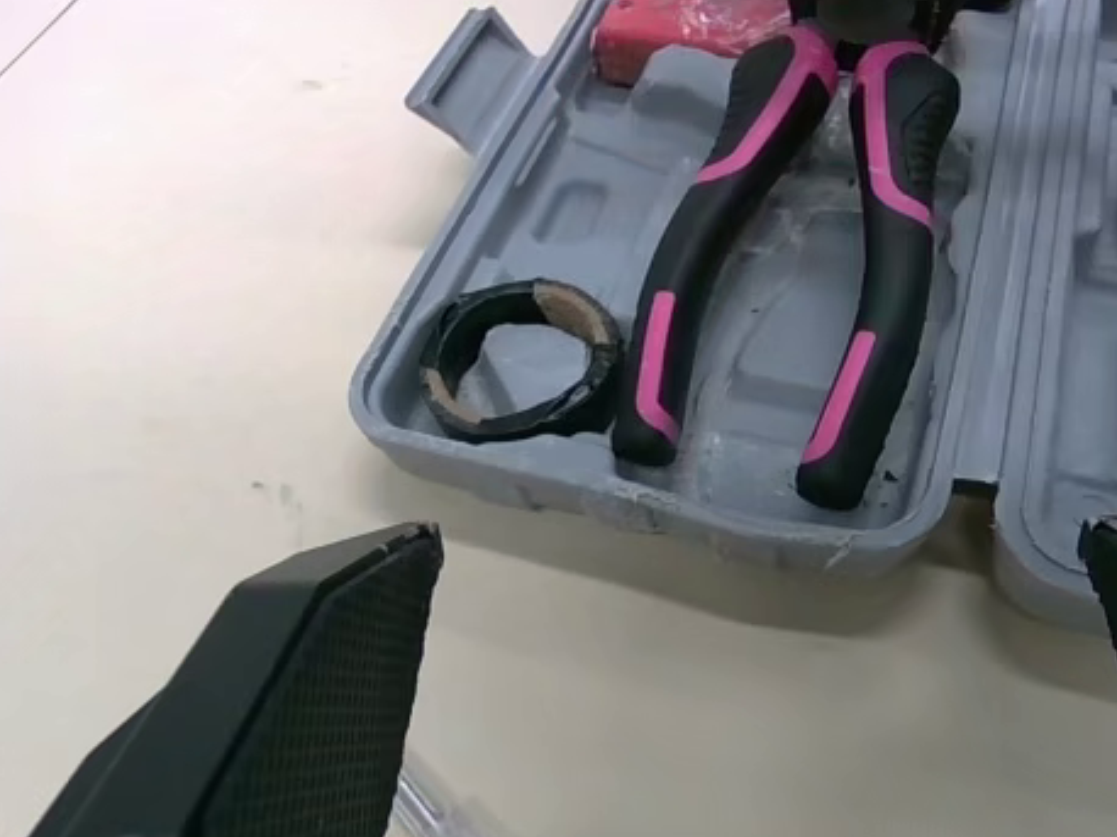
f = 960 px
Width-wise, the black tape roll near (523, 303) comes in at 4.2 centimeters.
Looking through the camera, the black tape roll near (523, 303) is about 20.7 centimeters away.
